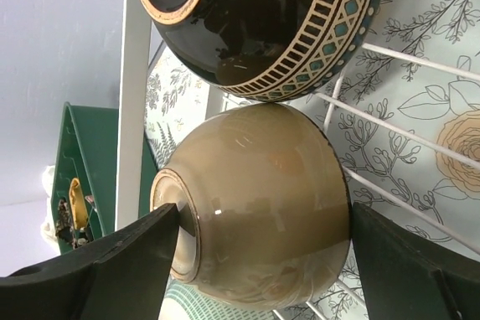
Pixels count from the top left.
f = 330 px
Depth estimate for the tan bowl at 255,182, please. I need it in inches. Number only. 5.0
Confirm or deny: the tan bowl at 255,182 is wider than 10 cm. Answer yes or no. No.
